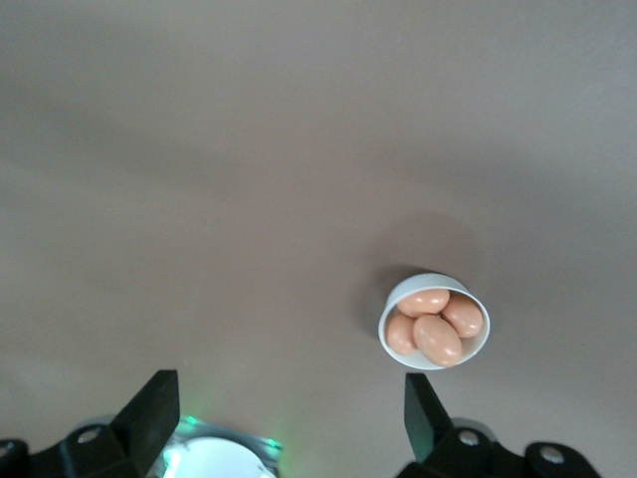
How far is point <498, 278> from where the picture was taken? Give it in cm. 43.7
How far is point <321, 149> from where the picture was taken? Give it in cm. 38.4
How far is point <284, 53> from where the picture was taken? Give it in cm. 34.5
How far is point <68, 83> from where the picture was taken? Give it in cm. 37.3
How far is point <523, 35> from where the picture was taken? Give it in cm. 32.3
